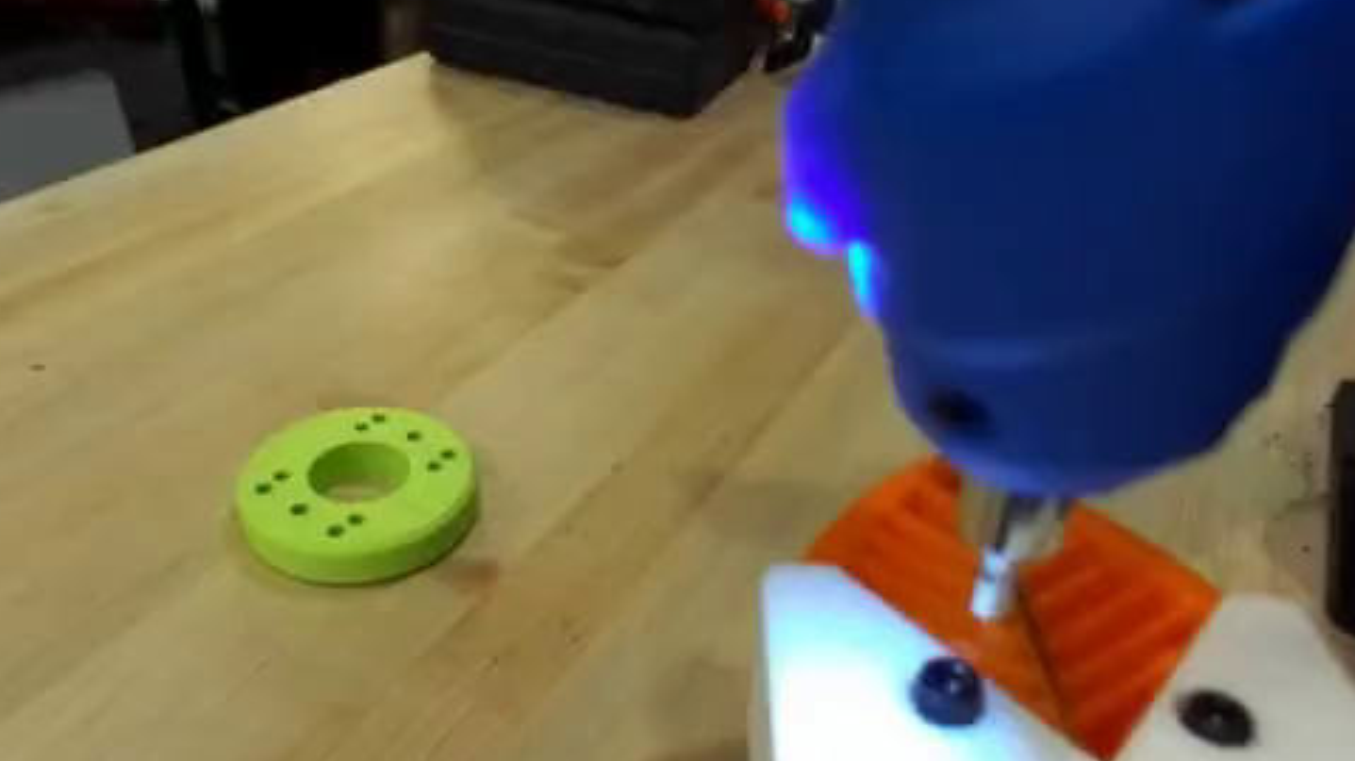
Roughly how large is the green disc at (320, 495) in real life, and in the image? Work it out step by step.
Actual size ≈ 8.8 cm
Endpoints: (236, 495), (476, 495)
Size in pixels = 476 - 236 = 240 px
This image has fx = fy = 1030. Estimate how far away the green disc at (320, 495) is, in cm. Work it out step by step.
Distance from the camera = focal length * actual size / size in pixels = 1030 * 8.8 / 240 = 37.8 cm
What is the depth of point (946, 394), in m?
0.121
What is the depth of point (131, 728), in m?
0.327
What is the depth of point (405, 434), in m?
0.422
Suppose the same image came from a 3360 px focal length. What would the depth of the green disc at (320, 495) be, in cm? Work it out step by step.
Distance from the camera = focal length * actual size / size in pixels = 3360 * 8.8 / 240 = 123.2 cm
